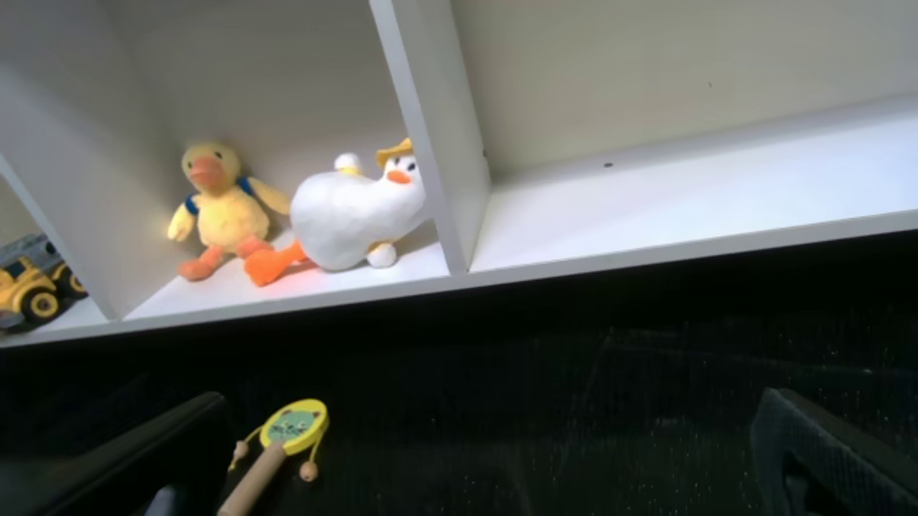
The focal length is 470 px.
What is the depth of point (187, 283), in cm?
44.3
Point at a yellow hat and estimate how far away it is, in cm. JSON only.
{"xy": [399, 149], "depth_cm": 35.2}
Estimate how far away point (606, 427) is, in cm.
28.8
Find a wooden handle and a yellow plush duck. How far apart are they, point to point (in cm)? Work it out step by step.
Wooden handle: at (266, 466), depth: about 31.0 cm
Yellow plush duck: at (224, 207), depth: about 45.0 cm
Difference in the image plane: about 21.2 cm
Depth difference = 45.0 - 31.0 = 14.0 cm
Distance = sqrt(difference in the image plane^2 + depth difference^2) = sqrt(21.2^2 + 14.0^2) = 25.4 cm
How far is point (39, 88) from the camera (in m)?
0.366
